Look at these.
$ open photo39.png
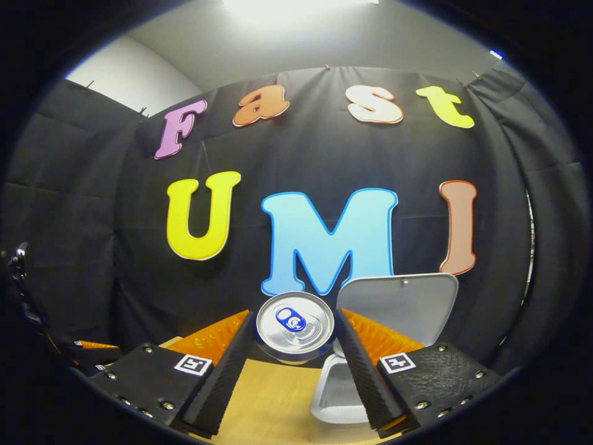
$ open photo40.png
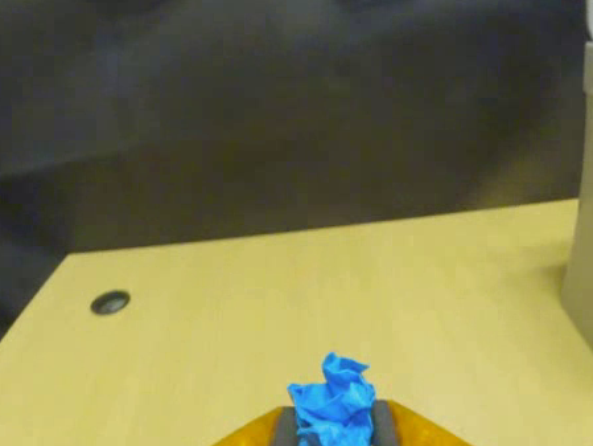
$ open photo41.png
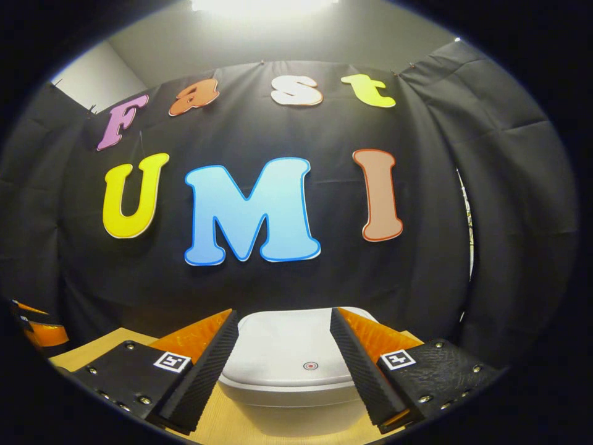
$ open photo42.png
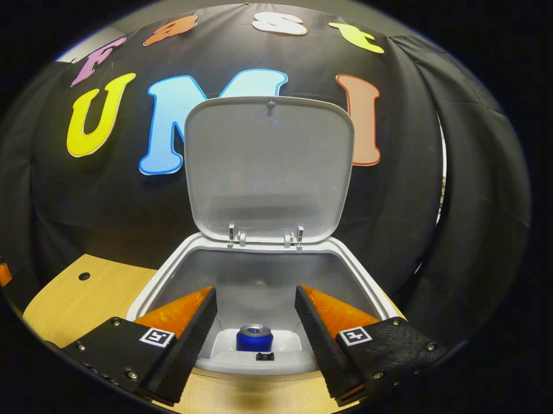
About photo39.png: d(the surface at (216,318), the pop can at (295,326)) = 55.7 cm.
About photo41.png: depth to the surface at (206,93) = 52.9 cm.
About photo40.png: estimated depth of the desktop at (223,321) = 40.8 cm.
